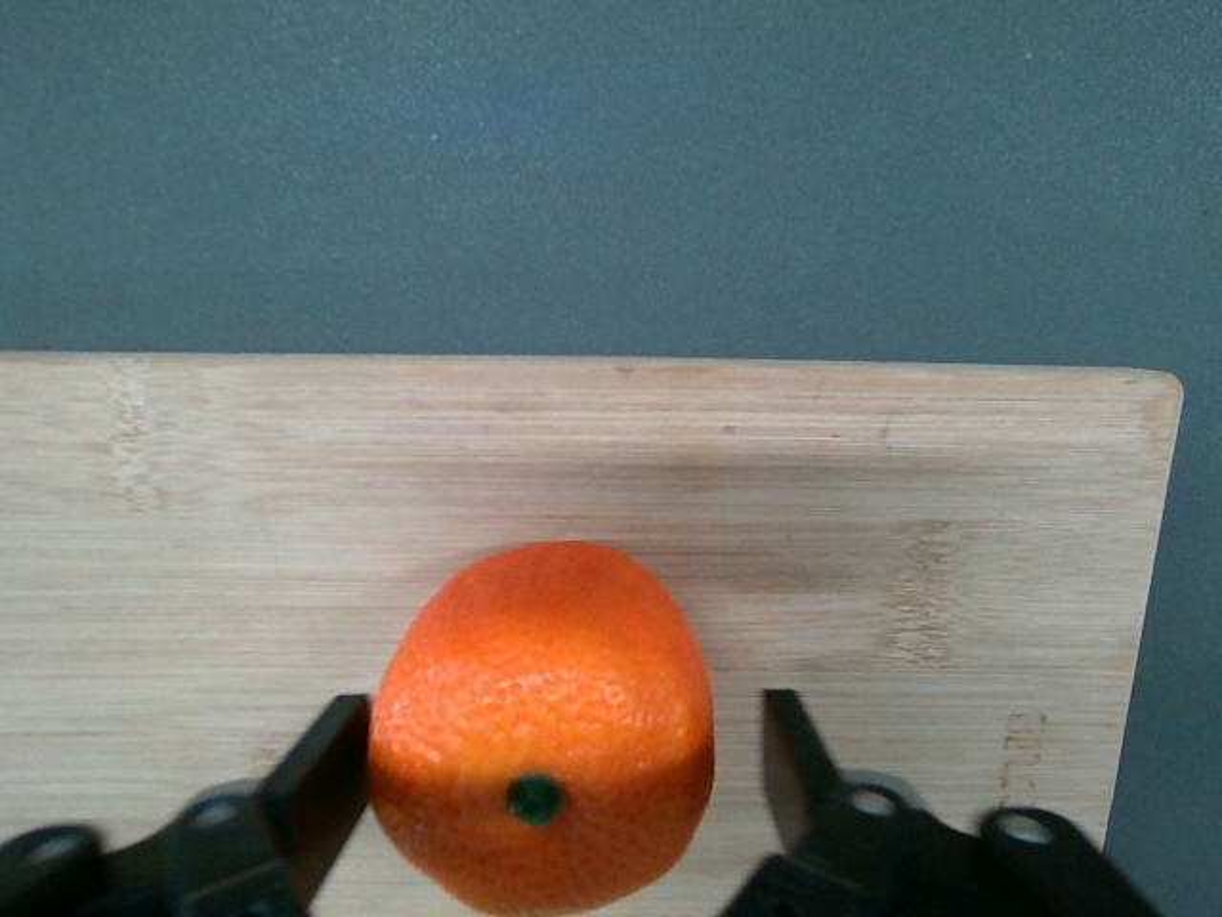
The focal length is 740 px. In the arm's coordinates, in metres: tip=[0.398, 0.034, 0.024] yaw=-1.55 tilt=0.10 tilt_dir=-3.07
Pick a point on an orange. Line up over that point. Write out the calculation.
Orange: at (543, 723)
Where the gripper would land: (570, 746)
Error right in the picture ≈ 0.000 m
Error up in the picture ≈ 0.029 m
Picture right, in the arm's axes = (cos(yaw), sin(yaw)) = (cos(-1.55), sin(-1.55)) = (0.021, -1.000)
Picture up, in the arm's axes = (-sin(yaw), cos(yaw)) = (1.000, 0.021)
Move = error right × picture right + error up × picture up = 0.000 × (0.021, -1.000) + 0.029 × (1.000, 0.021) = (0.029, 0.001) m
Goal = tip + move = (0.398, 0.034) + (0.029, 0.001) = (0.427, 0.035) m
Distance to move = √(0.029² + 0.001²) = 0.029 m
Lined up already (within 0.02 m)? 0.029 ≥ 0.02, so no
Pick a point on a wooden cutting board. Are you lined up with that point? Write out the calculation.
Wooden cutting board: at (917, 495)
Where the gripper would land: (570, 746)
Error right in the picture ≈ 0.082 m
Error up in the picture ≈ 0.051 m
Picture right, in the arm's axes = (cos(yaw), sin(yaw)) = (cos(-1.55), sin(-1.55)) = (0.021, -1.000)
Picture up, in the arm's axes = (-sin(yaw), cos(yaw)) = (1.000, 0.021)
Move = error right × picture right + error up × picture up = 0.082 × (0.021, -1.000) + 0.051 × (1.000, 0.021) = (0.053, -0.081) m
Goal = tip + move = (0.398, 0.034) + (0.053, -0.081) = (0.451, -0.047) m
Distance to move = √(0.053² + (-0.081)²) = 0.097 m
Lined up (within 0.02 m)? 0.097 ≥ 0.02, so no
